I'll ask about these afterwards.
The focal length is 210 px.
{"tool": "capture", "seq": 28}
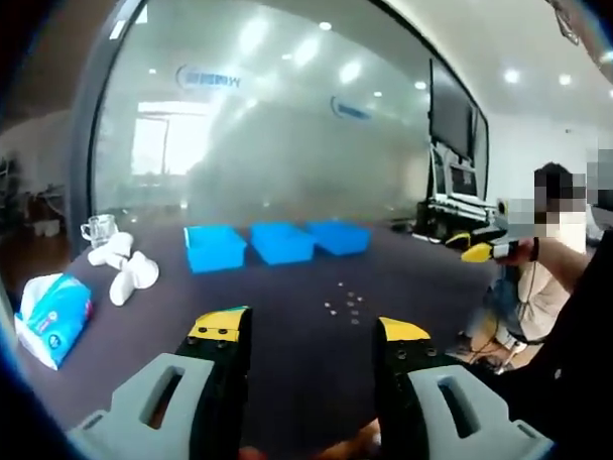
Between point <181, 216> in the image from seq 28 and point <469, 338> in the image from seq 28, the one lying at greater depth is point <181, 216> in the image from seq 28.
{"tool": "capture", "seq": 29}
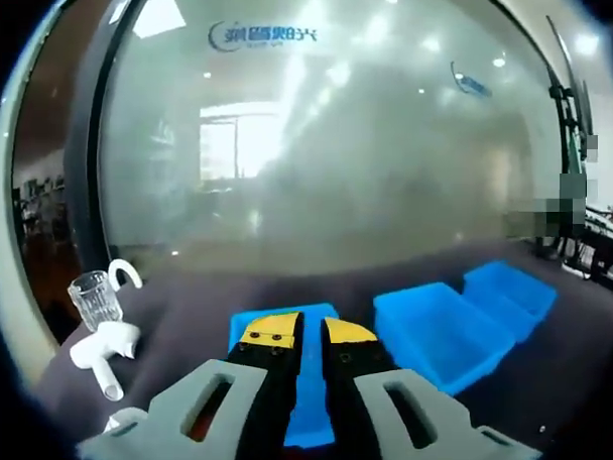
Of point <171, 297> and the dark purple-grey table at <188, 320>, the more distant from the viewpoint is point <171, 297>.
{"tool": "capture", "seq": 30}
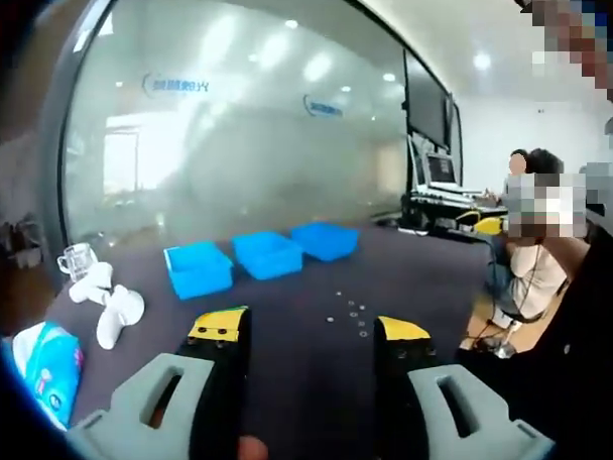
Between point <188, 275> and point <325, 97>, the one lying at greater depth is point <325, 97>.
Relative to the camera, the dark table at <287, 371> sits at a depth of 20.5 cm.
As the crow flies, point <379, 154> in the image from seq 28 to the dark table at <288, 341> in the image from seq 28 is 104.1 cm.
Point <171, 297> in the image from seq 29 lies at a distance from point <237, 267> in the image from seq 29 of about 15.8 cm.
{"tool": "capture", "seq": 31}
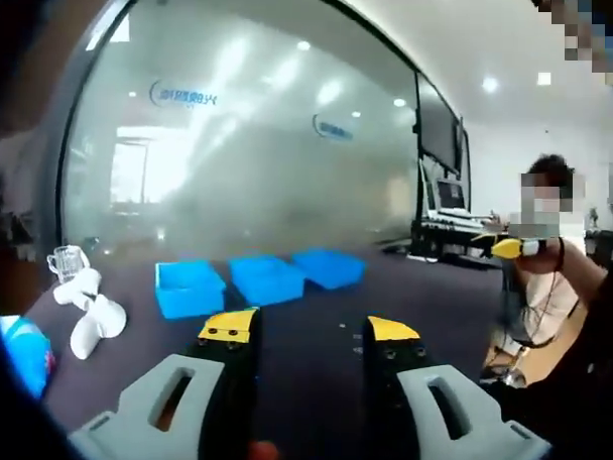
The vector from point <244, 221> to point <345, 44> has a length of 109.9 cm.
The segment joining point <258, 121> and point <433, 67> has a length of 207.8 cm.
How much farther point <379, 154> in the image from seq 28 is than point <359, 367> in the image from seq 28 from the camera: 83.6 cm.
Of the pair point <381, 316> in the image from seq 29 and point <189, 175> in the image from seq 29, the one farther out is point <189, 175> in the image from seq 29.
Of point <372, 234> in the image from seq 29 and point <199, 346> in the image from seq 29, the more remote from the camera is point <372, 234> in the image from seq 29.
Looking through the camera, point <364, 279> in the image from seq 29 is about 43.0 cm away.
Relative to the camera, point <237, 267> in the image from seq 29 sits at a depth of 43.3 cm.
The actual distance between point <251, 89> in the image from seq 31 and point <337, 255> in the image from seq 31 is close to 64.2 cm.
